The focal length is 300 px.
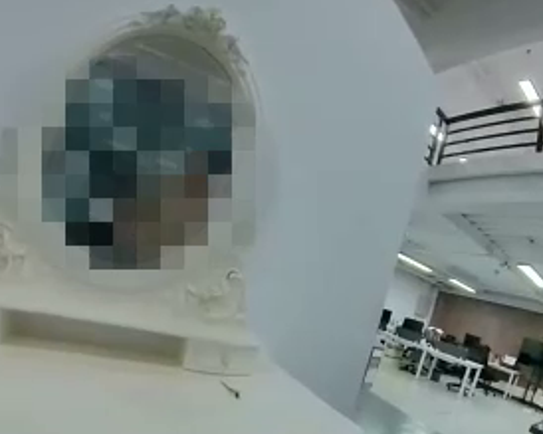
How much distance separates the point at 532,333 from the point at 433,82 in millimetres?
5452

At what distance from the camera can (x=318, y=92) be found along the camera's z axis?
967mm

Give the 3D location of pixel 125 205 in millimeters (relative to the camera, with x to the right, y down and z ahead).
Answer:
(-349, -41, 746)

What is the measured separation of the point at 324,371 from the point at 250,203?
2.029ft

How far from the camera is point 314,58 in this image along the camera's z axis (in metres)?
0.96

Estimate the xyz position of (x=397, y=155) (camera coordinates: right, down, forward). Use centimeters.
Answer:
(46.5, -25.6, 112.7)

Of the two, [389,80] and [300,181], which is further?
[389,80]

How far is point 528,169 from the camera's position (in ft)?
7.74

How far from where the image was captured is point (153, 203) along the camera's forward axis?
77.4 centimetres

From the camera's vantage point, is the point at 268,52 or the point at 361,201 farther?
the point at 361,201

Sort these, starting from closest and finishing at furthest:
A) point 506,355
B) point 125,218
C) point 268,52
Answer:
point 125,218 → point 268,52 → point 506,355

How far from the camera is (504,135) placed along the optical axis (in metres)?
2.96

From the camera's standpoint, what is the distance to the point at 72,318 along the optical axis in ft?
1.78

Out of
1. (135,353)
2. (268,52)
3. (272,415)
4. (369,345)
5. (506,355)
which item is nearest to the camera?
(272,415)

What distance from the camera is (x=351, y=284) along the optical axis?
1006mm

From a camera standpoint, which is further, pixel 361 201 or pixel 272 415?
pixel 361 201

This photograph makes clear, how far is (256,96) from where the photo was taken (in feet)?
2.78

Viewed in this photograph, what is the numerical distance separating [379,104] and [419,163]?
0.30m

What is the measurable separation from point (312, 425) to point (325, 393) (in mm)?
539

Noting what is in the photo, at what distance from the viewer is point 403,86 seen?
3.799 ft

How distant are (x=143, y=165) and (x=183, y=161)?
3.84 inches

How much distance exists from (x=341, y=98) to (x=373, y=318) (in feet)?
2.61

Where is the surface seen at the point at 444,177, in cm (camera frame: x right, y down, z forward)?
(202.8, -59.1, 335.3)
